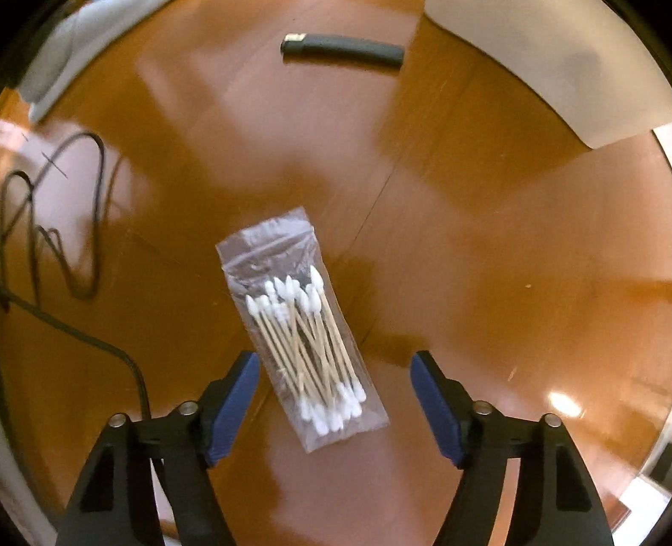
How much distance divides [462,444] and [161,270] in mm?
155

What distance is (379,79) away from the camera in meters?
0.128

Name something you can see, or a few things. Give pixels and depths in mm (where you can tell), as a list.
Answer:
- black lighter (341,50)
- floor (486,260): 125 mm
- cable (61,252)
- swab bag (301,328): 119 mm

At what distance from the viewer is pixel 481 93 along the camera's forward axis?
0.131 meters

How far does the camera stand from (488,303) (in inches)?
4.88

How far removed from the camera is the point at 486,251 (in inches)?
4.95

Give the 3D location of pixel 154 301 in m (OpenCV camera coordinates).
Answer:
(-0.100, 0.014, 0.120)

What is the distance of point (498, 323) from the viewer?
0.405ft

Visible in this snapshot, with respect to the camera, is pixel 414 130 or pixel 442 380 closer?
pixel 442 380

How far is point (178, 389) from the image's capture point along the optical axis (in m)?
0.118

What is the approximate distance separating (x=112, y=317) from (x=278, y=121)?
155mm

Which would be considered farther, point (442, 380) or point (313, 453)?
point (313, 453)

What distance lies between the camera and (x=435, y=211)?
12.6 cm

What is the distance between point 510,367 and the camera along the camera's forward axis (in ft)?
0.404

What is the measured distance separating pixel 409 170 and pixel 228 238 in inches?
3.83

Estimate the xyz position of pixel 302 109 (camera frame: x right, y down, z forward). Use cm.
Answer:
(-1.8, -9.1, 12.6)

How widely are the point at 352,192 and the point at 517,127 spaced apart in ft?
0.442
